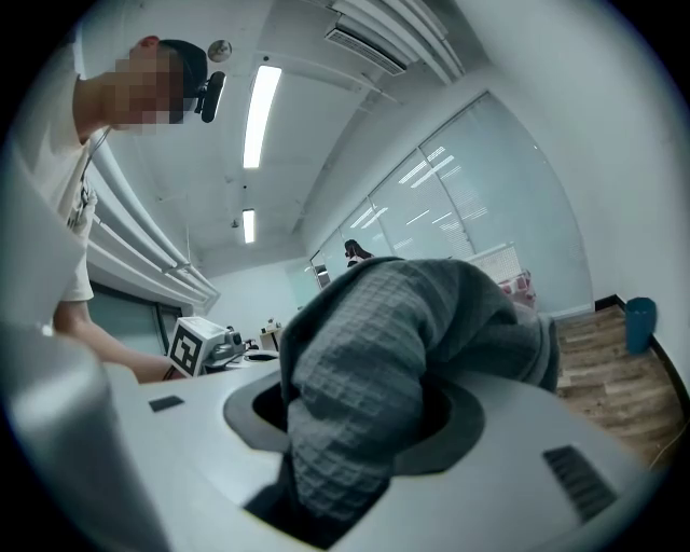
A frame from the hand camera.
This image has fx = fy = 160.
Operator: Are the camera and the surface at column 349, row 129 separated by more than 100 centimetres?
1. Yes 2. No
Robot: 1
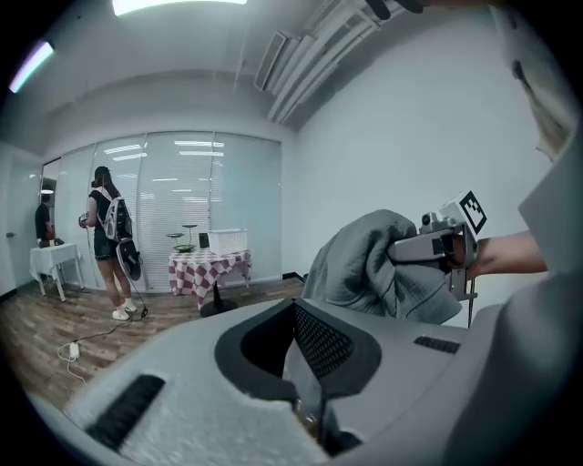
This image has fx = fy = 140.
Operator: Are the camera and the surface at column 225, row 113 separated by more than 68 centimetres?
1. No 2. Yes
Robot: 2
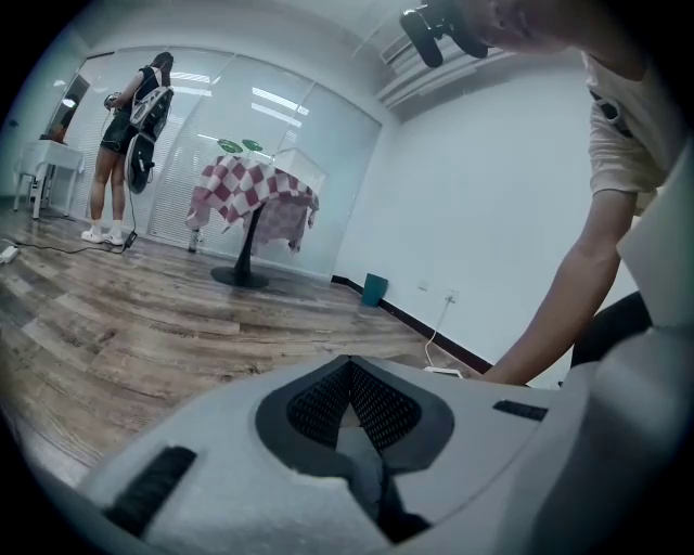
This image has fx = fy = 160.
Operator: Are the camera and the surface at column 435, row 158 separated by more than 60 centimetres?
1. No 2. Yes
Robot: 2
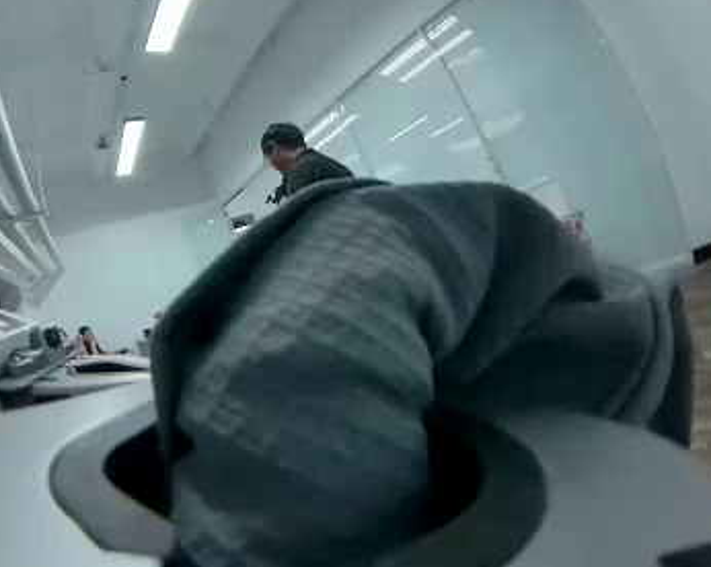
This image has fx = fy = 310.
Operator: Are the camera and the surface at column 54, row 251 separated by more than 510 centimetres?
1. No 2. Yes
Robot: 1
